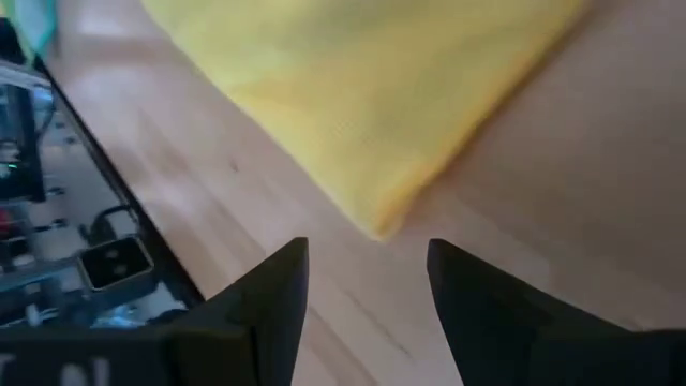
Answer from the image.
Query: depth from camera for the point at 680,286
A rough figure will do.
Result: Approx. 8 centimeters.
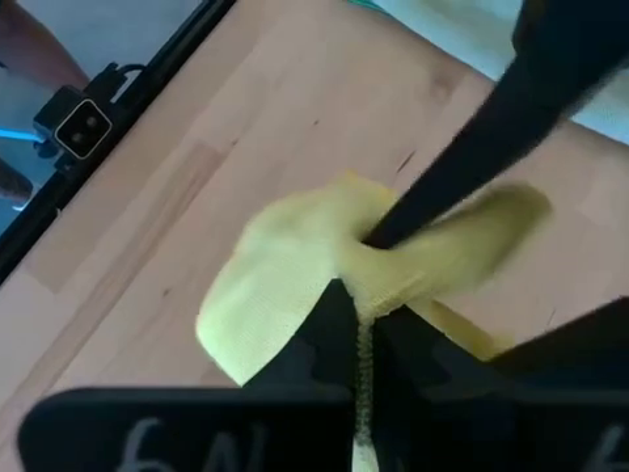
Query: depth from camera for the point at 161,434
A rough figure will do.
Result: Approx. 3 centimeters.
